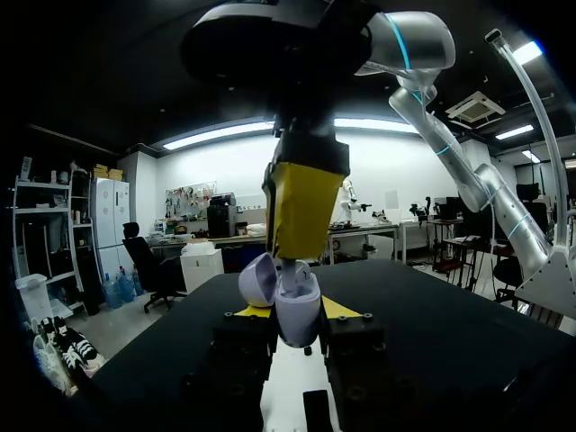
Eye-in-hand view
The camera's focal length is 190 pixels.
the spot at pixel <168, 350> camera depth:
0.2 metres.
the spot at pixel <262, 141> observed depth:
3.1 metres.
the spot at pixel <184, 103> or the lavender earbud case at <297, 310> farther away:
The spot at pixel <184, 103>.
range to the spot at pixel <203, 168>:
3.1 metres.
